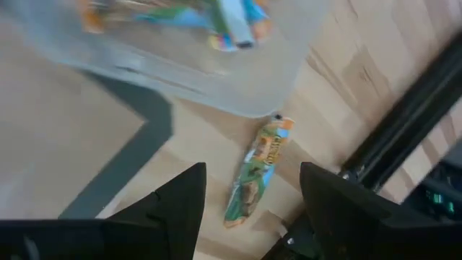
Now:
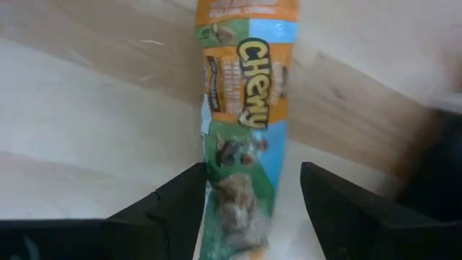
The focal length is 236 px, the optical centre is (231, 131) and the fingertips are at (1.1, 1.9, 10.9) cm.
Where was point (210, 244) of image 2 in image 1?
[233, 210]
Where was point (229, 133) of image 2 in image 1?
[257, 164]
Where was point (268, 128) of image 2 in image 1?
[270, 165]
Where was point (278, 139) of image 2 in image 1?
[274, 169]
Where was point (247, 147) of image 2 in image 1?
[260, 171]
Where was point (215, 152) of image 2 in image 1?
[249, 170]
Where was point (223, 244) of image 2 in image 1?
[240, 210]
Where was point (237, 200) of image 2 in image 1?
[251, 191]
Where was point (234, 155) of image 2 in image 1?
[255, 173]
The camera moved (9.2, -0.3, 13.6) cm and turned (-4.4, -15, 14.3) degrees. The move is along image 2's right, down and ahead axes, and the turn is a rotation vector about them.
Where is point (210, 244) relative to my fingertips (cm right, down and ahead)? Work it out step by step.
Match in image 1: (233, 210)
Lens distortion: small
With the camera's turn undone = (233, 210) rotated by (4.4, 15, -14.3) degrees = (313, 183)
Disparity in x = 313 - 210 = 103 px
Pixels from centre = 313 - 231 = 82 px
Depth = (focal length * move right - pixels from centre * move ahead) / disparity = (236 * 9.2 - 82 * 13.6) / 103 = (2171.2 - 1115.2) / 103 = 1056 / 103 = 10.3 cm
Right of the camera = (x - centre x) * depth / focal length = (210 - 231) * 10.3 / 236 = -0.9 cm
Down from the camera = (y - centre y) * depth / focal length = (244 - 131) * 10.3 / 236 = 4.9 cm
From the fingertips = (right, down, depth) - fingertips = (-0.9, 4.9, 10.3) - (1.1, 1.9, 10.9) = (-2.0, 3.0, -0.6) cm
Between the fingers? no
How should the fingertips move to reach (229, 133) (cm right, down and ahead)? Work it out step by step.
Match in image 1: (257, 164)
Lens distortion: small
With the camera's turn undone = (257, 164) rotated by (4.4, 15, -14.3) degrees = (328, 131)
Disparity in x = 328 - 229 = 99 px
Pixels from centre = 328 - 231 = 97 px
Depth = (focal length * move right - pixels from centre * move ahead) / disparity = (236 * 9.2 - 97 * 13.6) / 99 = (2171.2 - 1319.2) / 99 = 852 / 99 = 8.6 cm
Right of the camera = (x - centre x) * depth / focal length = (229 - 231) * 8.6 / 236 = -0.1 cm
Down from the camera = (y - centre y) * depth / focal length = (133 - 131) * 8.6 / 236 = 0.1 cm
From the fingertips = (right, down, depth) - fingertips = (-0.1, 0.1, 8.6) - (1.1, 1.9, 10.9) = (-1.2, -1.8, -2.3) cm
Between the fingers? no
